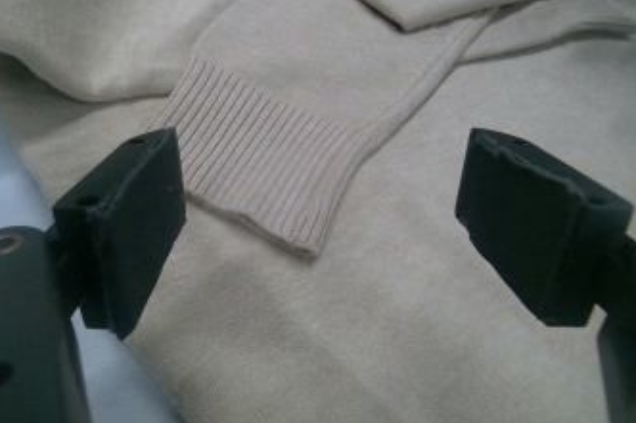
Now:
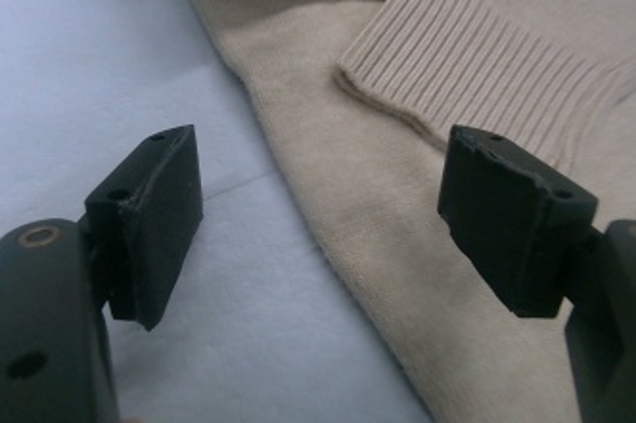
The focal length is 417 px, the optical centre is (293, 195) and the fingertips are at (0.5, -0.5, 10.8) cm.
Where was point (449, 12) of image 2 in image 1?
[223, 101]
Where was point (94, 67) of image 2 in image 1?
out of view
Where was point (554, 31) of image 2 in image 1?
[316, 106]
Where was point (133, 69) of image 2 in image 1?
out of view
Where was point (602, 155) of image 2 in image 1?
[358, 199]
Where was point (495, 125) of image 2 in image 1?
[258, 188]
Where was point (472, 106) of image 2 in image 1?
[241, 176]
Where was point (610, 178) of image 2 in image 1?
[363, 217]
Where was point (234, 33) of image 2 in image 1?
[33, 141]
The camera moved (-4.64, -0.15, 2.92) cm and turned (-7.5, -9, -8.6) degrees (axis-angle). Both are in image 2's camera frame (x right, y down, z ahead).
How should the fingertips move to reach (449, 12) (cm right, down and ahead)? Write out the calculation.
Same point in image 1: (223, 101)
Lens distortion: small
Without the rotation = (223, 101) rotated by (7.5, 9, 8.6) degrees = (307, 38)
Disparity in x = 307 - 449 = -142 px
Pixels from centre = 307 - 293 = 14 px
Depth = (focal length × move right - pixels from centre × move ahead) / disparity = (417 × (-4.64) - 14 × 2.92) / (-142) = (-1934.88 - 40.88) / (-142) = -1975.76 / (-142) = 13.9 cm
Right of the camera = (x - centre x) × depth / focal length = (449 - 293) × 13.9 / 417 = 5.2 cm
Down from the camera = (y - centre y) × depth / focal length = (12 - 195) × 13.9 / 417 = -6.1 cm
Offset = (right, down, depth) - fingertips = (5.2, -6.1, 13.9) - (0.5, -0.5, 10.8) = (4.7, -5.6, 3.1) cm
Between the fingers? no
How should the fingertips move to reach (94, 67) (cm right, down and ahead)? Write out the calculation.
Same point in image 1: out of view, so can't triangulate
Depth ≈ 12.3 cm
Right of the camera = (x - centre x) × depth / focal length = (94 - 293) × 12.3 / 417 = -5.9 cm
Down from the camera = (y - centre y) × depth / focal length = (67 - 195) × 12.3 / 417 = -3.8 cm
Offset = (right, down, depth) - fingertips = (-5.9, -3.8, 12.3) - (0.5, -0.5, 10.8) = (-6.4, -3.3, 1.5) cm
Between the fingers? no
